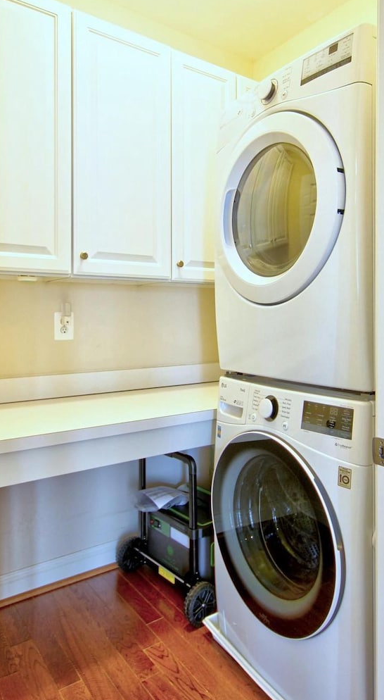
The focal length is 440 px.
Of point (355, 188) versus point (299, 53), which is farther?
point (299, 53)

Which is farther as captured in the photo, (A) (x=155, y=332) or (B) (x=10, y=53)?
(A) (x=155, y=332)

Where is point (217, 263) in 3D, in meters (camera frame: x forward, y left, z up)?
(1.50, -0.09, 0.30)

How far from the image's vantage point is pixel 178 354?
2.19m

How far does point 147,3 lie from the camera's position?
1.92m

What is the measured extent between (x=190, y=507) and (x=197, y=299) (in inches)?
40.2

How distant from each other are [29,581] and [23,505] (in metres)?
0.32

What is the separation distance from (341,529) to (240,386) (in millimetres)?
509

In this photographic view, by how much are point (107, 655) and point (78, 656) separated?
97 mm

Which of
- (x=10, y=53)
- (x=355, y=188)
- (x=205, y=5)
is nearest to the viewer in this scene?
(x=355, y=188)

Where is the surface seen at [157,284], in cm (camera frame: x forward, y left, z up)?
(200, 16, 30)

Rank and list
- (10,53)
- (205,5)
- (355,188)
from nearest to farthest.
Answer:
(355,188), (10,53), (205,5)

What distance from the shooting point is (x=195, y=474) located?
172cm

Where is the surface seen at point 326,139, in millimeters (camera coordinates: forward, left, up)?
(1080, -333, 522)

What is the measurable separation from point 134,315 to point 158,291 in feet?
0.58

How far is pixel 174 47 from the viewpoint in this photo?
2107mm

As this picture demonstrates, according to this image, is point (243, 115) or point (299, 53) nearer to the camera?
point (243, 115)

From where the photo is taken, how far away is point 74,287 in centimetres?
186

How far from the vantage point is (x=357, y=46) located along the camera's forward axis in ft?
3.41

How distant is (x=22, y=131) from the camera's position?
4.67 ft

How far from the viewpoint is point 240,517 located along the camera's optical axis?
1.40m

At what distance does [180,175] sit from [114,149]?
0.30 m

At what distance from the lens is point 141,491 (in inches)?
77.1
